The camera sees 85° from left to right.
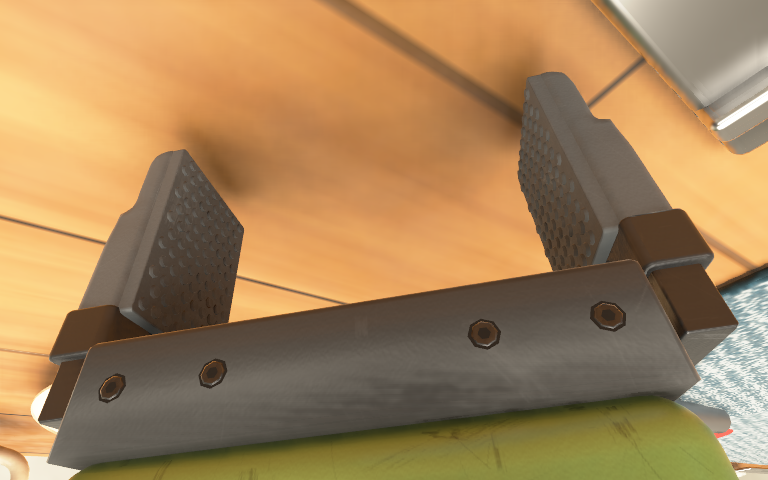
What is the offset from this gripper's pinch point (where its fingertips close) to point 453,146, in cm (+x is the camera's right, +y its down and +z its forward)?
(3.0, -0.8, 1.3)

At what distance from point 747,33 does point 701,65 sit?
0.011 m

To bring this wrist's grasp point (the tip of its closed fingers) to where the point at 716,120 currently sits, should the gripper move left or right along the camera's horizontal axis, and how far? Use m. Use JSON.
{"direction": "right", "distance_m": 0.102}

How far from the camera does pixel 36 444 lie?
387 millimetres

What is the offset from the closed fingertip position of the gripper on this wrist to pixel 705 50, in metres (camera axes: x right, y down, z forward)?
(0.090, -0.026, -0.019)

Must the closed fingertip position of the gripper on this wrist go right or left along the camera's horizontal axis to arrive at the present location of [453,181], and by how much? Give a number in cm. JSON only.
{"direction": "right", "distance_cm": 3.2}

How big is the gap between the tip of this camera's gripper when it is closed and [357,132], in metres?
0.013

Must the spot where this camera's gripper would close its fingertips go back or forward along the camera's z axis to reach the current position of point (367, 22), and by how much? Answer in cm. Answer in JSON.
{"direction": "back", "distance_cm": 2.1}

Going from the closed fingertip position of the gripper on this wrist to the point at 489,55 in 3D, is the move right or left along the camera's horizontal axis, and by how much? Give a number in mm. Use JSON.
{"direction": "right", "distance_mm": 36}

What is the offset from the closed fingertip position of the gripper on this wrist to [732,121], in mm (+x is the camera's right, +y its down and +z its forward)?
(105, -10, -10)

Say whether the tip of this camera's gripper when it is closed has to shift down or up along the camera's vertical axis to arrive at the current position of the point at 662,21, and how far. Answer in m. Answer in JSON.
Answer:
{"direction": "up", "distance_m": 0.030}

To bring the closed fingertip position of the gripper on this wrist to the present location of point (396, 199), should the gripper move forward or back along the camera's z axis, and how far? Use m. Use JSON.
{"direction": "forward", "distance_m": 0.032}

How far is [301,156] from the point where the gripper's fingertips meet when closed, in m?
0.025

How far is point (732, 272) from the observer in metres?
0.226

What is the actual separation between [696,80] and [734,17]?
0.017 meters

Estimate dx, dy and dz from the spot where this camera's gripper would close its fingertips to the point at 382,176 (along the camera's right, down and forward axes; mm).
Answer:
(6, 1, 22)

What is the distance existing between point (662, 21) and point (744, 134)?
0.060 metres

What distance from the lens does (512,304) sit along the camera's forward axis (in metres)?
0.065

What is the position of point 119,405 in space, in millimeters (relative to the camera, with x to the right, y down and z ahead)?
(-42, 26, 67)

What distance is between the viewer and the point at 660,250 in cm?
7.1
